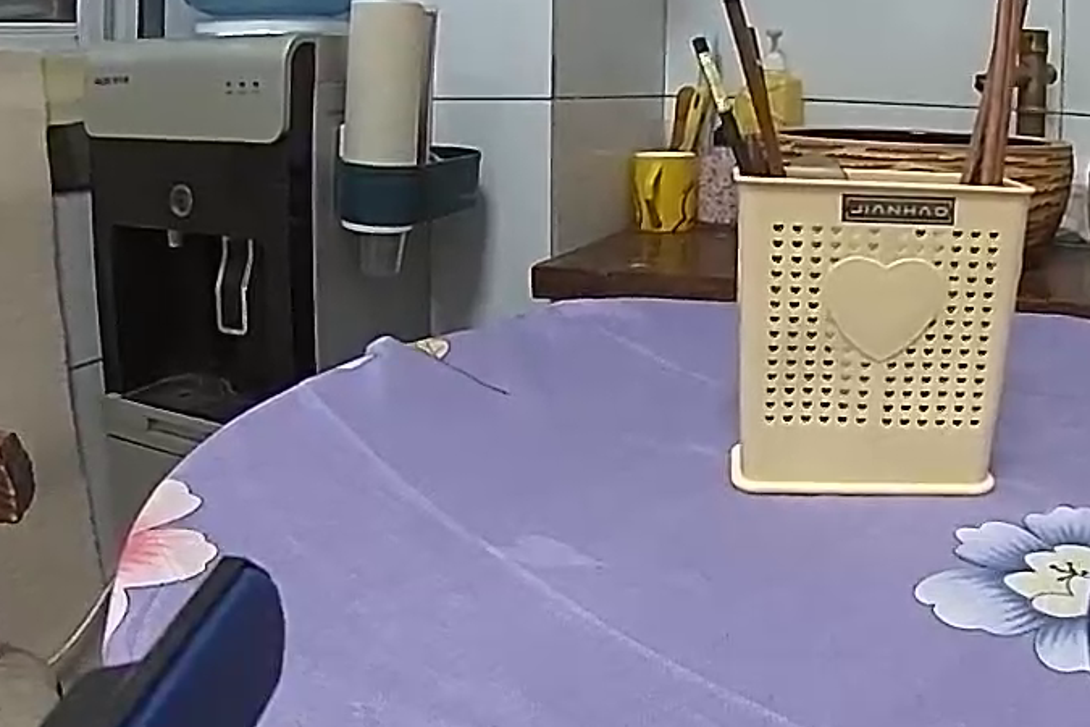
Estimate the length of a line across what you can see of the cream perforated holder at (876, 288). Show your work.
True size: about 12.9 cm
Edges: (740, 331), (1008, 337)
Size in the image = sqrt((1008 - 740)^2 + (337 - 331)^2) = 268 px
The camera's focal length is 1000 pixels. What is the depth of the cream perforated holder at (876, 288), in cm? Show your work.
Depth = focal length * true size / size in the image = 1000 * 12.9 / 268 = 48.1 cm
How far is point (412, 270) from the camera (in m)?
1.134
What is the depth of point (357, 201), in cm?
95.4
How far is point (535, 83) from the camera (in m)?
1.119
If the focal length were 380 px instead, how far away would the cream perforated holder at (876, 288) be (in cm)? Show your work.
Depth = focal length * true size / size in the image = 380 * 12.9 / 268 = 18.3 cm
